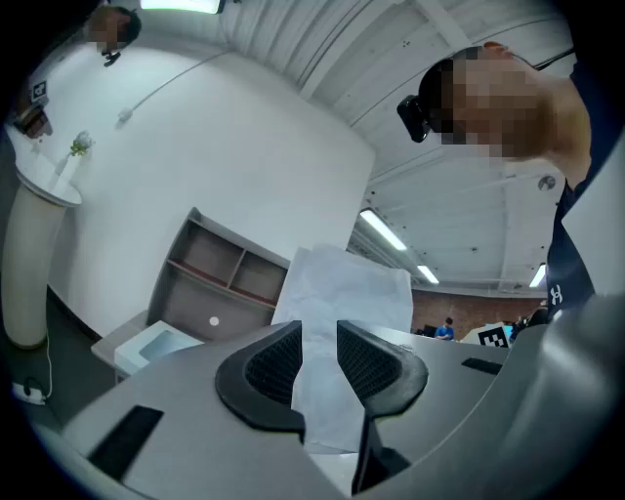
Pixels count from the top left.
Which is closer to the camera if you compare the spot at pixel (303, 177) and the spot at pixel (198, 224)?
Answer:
The spot at pixel (198, 224).
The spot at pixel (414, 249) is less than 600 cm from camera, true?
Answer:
Yep.
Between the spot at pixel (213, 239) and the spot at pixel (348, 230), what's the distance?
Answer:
Roughly 95.3 cm.
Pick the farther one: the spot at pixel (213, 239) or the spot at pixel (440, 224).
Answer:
The spot at pixel (440, 224).
